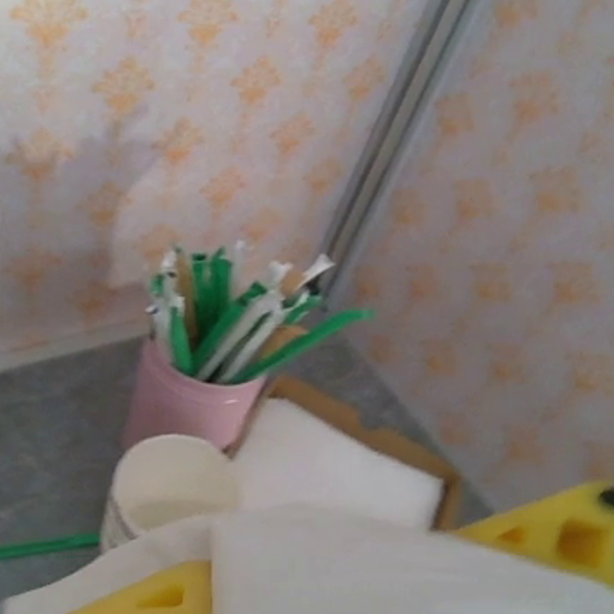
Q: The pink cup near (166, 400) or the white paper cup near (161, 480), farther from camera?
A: The pink cup is the more distant one.
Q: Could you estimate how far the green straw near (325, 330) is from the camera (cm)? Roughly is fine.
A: Roughly 54 cm from the viewpoint.
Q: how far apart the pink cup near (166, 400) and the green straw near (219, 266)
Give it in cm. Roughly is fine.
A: Straight line: 12 cm.
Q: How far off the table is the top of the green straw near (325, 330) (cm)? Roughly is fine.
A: Its top is 24 cm up.
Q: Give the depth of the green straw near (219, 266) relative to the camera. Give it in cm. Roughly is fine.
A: 59 cm, roughly.
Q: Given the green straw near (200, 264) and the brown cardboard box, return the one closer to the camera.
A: The green straw, I think.
